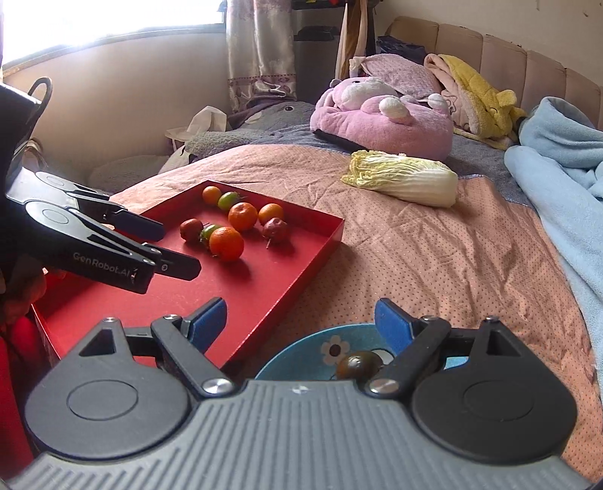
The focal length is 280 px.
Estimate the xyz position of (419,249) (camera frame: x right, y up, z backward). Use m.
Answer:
(0.152, -0.016, -0.340)

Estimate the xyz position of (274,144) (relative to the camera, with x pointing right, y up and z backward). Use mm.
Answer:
(-65, 224, -663)

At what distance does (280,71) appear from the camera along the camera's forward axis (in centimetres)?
139.9

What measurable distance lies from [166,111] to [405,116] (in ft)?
4.070

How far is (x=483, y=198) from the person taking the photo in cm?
43.3

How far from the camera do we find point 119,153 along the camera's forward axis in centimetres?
110.4

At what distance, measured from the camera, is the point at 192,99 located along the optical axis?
133.7 cm

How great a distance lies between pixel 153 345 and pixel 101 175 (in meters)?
1.192

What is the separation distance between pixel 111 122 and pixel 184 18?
0.708 metres

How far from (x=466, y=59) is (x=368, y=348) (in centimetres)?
186.1

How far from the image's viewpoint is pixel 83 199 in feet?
0.558

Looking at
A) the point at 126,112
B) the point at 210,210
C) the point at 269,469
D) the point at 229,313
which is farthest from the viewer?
the point at 126,112

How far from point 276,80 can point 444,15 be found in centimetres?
125.6

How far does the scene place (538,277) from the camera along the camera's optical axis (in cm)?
30.1

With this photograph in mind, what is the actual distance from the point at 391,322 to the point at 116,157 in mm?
1413

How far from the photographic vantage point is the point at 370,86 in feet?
2.051

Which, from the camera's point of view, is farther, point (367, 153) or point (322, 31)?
point (322, 31)

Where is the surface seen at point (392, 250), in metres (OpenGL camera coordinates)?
(0.117, -0.018, -0.350)

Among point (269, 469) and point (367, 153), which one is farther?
point (367, 153)

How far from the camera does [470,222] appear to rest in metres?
0.405

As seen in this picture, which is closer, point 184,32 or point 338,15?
point 184,32

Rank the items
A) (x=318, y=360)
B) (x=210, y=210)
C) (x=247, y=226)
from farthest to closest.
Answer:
1. (x=210, y=210)
2. (x=247, y=226)
3. (x=318, y=360)

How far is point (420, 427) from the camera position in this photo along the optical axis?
41 millimetres
